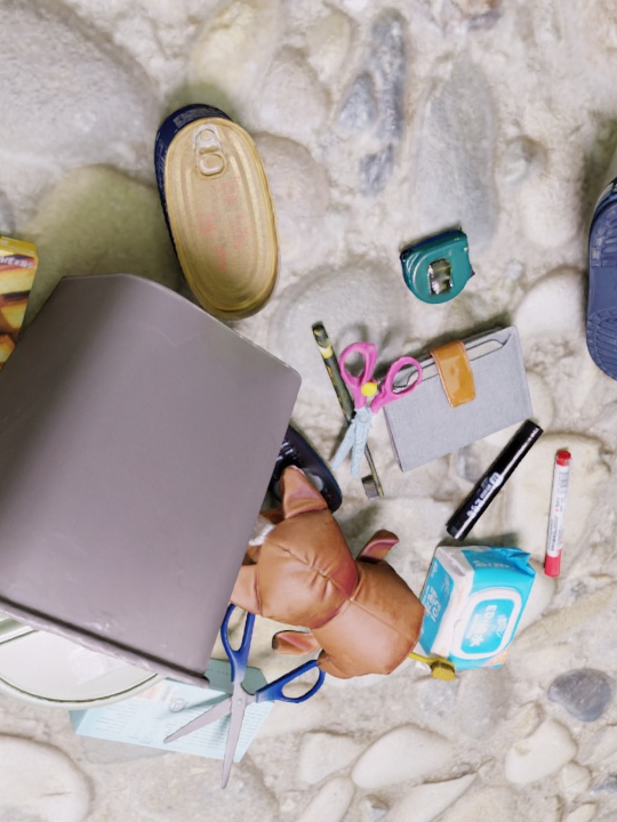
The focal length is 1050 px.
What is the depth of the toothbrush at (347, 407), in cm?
88.6
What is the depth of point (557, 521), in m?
1.016
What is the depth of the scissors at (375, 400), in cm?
87.0
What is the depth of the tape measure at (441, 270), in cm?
83.6
